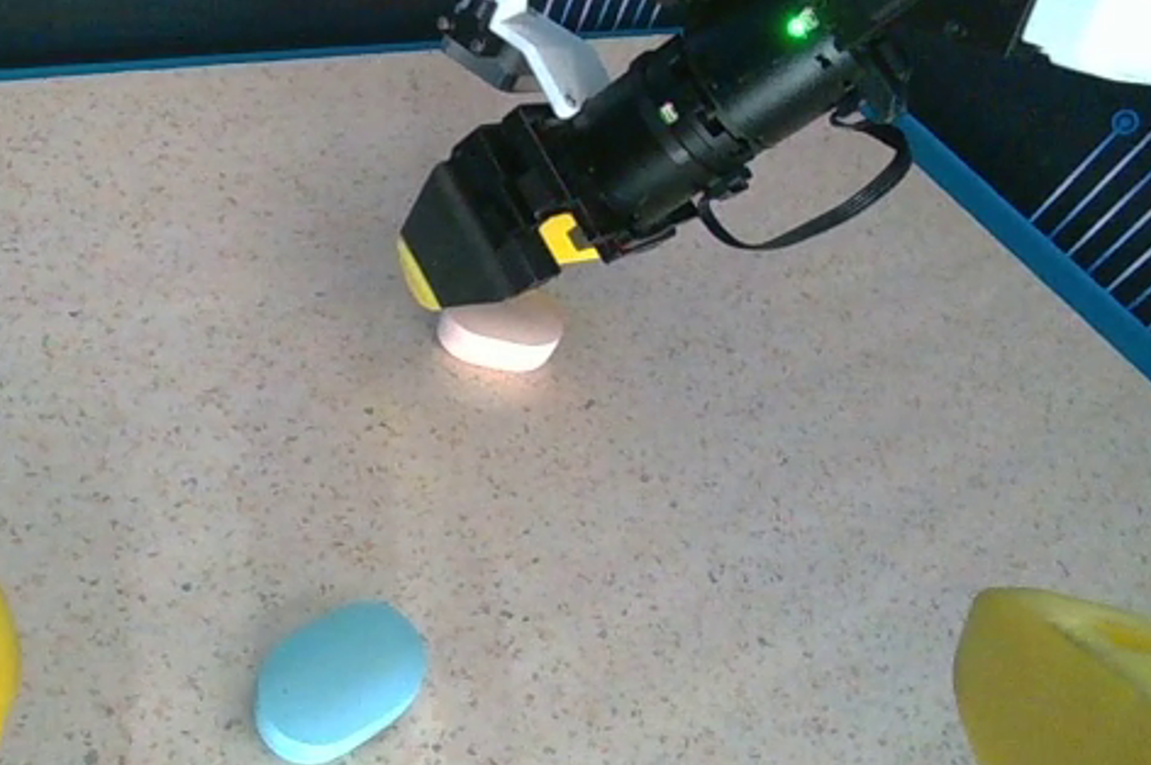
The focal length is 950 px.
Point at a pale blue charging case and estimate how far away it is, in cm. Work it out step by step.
Location: (349, 671)
Edges: (262, 732), (416, 629)
Apparent size = √((416 - 262)² + (732 - 629)²) = 185 px
True size ≈ 6.0 cm
Distance from the camera = focal length · true size / apparent size = 950 · 6.0 / 185 = 30.8 cm
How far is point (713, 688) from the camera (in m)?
0.373
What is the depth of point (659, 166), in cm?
35.9
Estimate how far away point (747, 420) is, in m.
0.480
